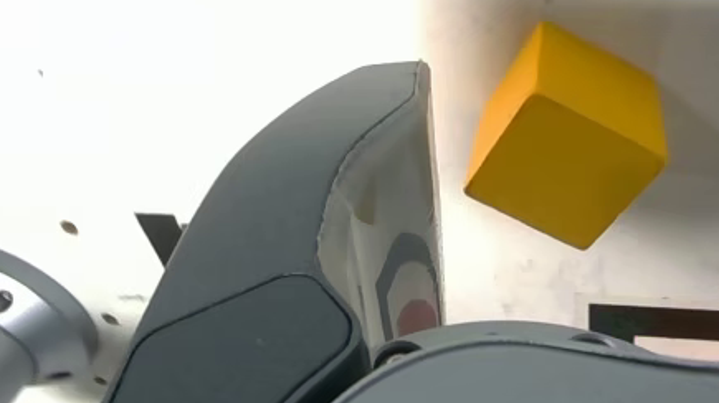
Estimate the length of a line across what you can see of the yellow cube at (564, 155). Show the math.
Actual span ~ 5.5 cm
Edge pixels: (528, 225), (615, 57)
Apparent span = sqrt((615 - 528)**2 + (225 - 57)**2) = 189 px
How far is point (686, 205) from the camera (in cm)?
21.7
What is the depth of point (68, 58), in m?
0.23
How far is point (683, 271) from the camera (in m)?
0.23
